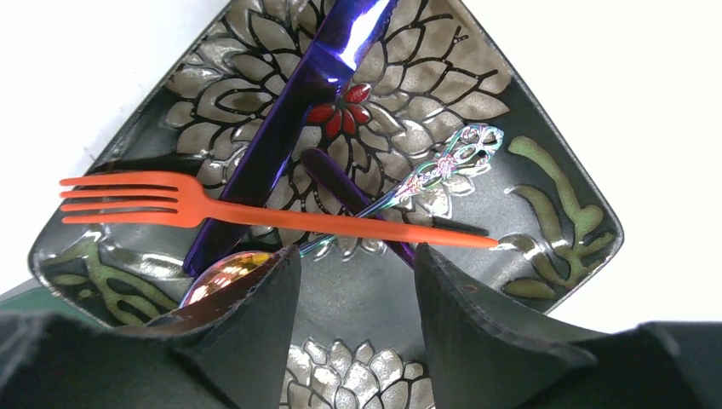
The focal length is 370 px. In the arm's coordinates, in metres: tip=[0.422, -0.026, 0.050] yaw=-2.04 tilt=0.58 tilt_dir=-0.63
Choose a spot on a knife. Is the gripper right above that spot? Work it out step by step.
Knife: pixel (354, 23)
Spot straight below the gripper: (355, 240)
Offset right in the picture ≈ 0.000 m
Offset up in the picture ≈ 0.086 m
Picture right, in the arm's axes = (cos(yaw), sin(yaw)) = (cos(-2.04), sin(-2.04)) = (-0.452, -0.892)
Picture up, in the arm's axes = (-sin(yaw), cos(yaw)) = (0.892, -0.452)
Move = offset right × picture right + offset up × picture up = 0.000 × (-0.452, -0.892) + 0.086 × (0.892, -0.452) = (0.077, -0.039) m
Target = tip + move = (0.422, -0.026) + (0.077, -0.039) = (0.499, -0.065) m
Distance to move = √(0.077² + (-0.039)²) = 0.086 m
Lined up (within 0.02 m)? 0.086 ≥ 0.02, so no
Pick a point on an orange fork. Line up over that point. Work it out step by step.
Orange fork: pixel (161, 192)
Spot straight below the gripper: (355, 240)
Offset right in the picture ≈ -0.078 m
Offset up in the picture ≈ 0.025 m
Picture right, in the arm's axes = (cos(yaw), sin(yaw)) = (cos(-2.04), sin(-2.04)) = (-0.452, -0.892)
Picture up, in the arm's axes = (-sin(yaw), cos(yaw)) = (0.892, -0.452)
Move = offset right × picture right + offset up × picture up = -0.078 × (-0.452, -0.892) + 0.025 × (0.892, -0.452) = (0.058, 0.058) m
Target = tip + move = (0.422, -0.026) + (0.058, 0.058) = (0.480, 0.032) m
Distance to move = √(0.058² + 0.058²) = 0.082 m
Lined up before the move (within 0.02 m)? 0.082 ≥ 0.02, so no
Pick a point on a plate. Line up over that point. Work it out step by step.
Plate: pixel (437, 81)
Spot straight below the gripper: (355, 240)
Offset right in the picture ≈ 0.035 m
Offset up in the picture ≈ 0.066 m
Picture right, in the arm's axes = (cos(yaw), sin(yaw)) = (cos(-2.04), sin(-2.04)) = (-0.452, -0.892)
Picture up, in the arm's axes = (-sin(yaw), cos(yaw)) = (0.892, -0.452)
Move = offset right × picture right + offset up × picture up = 0.035 × (-0.452, -0.892) + 0.066 × (0.892, -0.452) = (0.043, -0.061) m
Target = tip + move = (0.422, -0.026) + (0.043, -0.061) = (0.465, -0.087) m
Distance to move = √(0.043² + (-0.061)²) = 0.075 m
Lined up before the move (within 0.02 m)? 0.075 ≥ 0.02, so no
